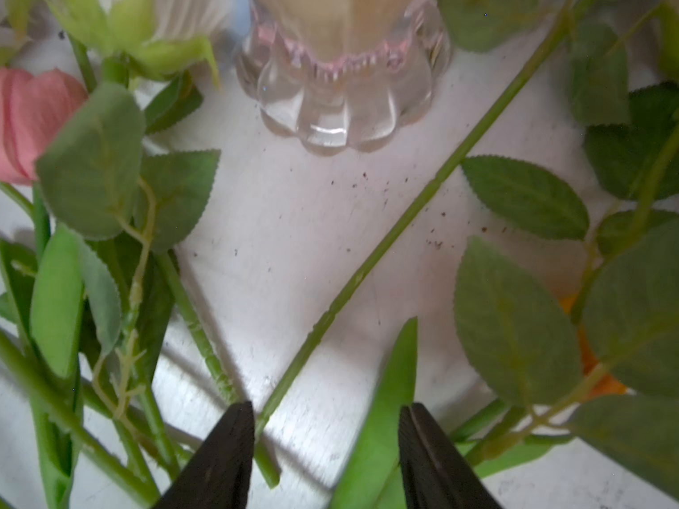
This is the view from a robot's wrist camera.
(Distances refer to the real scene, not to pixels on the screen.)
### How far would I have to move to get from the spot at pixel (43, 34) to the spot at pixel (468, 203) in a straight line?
20.7 cm.

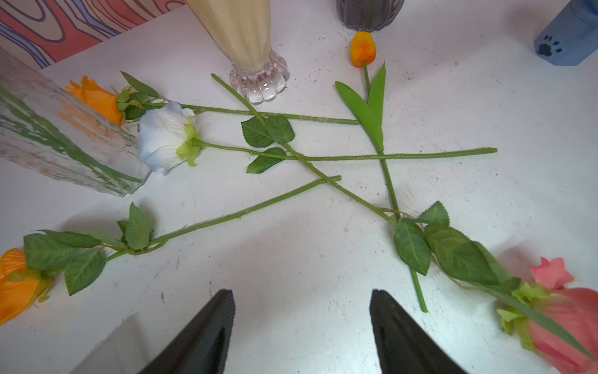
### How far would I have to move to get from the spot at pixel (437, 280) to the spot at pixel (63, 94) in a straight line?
39.5 cm.

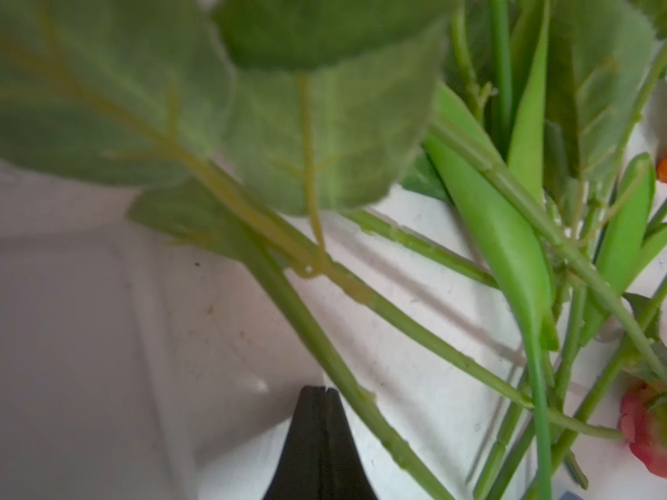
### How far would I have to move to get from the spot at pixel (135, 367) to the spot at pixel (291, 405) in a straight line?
5.0 cm.

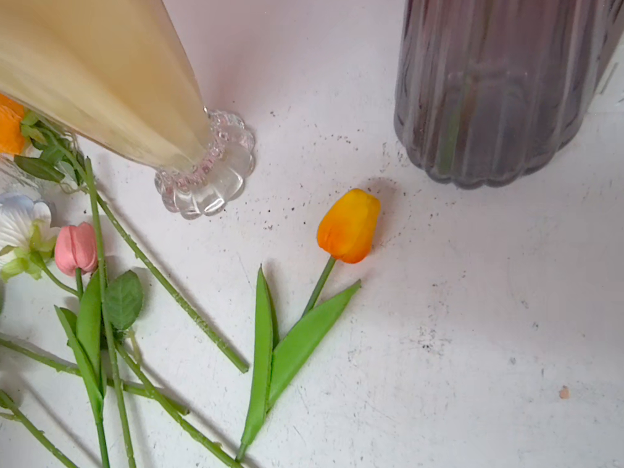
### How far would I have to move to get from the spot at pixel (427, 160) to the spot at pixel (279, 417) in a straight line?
18.1 cm.

